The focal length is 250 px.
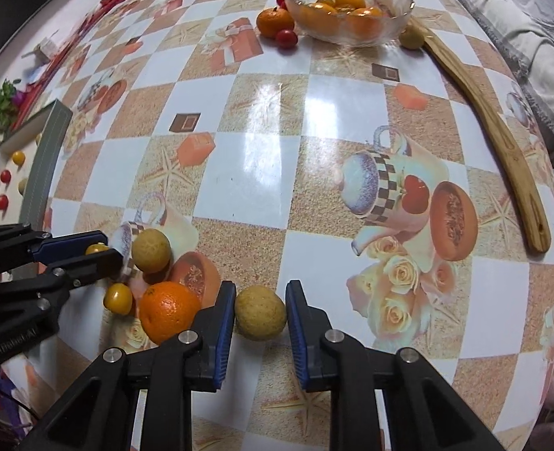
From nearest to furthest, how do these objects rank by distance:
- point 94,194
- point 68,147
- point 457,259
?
point 457,259, point 94,194, point 68,147

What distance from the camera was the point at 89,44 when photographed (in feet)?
0.961

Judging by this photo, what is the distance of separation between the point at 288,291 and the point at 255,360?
5.6cm

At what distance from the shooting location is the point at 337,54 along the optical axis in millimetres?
186

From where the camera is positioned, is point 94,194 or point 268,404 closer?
point 268,404

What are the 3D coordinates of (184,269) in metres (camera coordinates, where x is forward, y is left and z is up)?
(0.153, 0.059, -0.029)

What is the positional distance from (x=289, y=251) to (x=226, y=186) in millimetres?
60

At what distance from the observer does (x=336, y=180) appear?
15.4 centimetres

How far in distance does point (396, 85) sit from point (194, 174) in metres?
0.178

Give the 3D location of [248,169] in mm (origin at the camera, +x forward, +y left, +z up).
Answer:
(164, 19, 37)

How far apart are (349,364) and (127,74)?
1.121 ft

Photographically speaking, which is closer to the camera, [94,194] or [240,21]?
[94,194]

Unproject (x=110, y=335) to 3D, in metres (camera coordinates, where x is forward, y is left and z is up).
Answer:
(0.147, 0.124, -0.083)

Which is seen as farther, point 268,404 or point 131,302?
point 131,302

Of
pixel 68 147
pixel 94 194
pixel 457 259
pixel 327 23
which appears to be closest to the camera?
pixel 457 259

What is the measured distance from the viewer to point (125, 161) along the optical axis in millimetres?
185

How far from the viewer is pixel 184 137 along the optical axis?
0.594 ft

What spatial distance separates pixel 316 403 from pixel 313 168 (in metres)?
0.145

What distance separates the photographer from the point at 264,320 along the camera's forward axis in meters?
0.102

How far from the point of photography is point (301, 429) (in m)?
0.116

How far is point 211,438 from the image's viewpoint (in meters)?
0.119

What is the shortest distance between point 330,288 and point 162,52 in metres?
0.305

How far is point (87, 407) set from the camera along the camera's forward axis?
0.041 m
